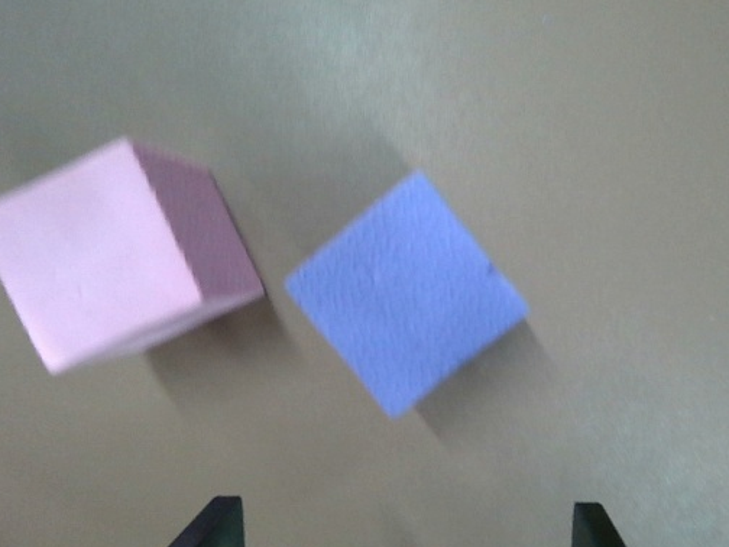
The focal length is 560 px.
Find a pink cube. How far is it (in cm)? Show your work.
Position in the image: (114, 248)
Opposite edges: (12, 302), (222, 202)
Apparent size = sqrt((222 - 12)^2 + (302 - 202)^2) = 233 px
Actual size ≈ 8.3 cm
Depth = focal length * actual size / apparent size = 560 * 8.3 / 233 = 19.9 cm
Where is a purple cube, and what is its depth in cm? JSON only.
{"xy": [407, 290], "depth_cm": 18.5}
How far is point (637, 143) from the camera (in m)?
0.235
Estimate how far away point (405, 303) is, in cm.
18.5
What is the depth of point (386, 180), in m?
0.241
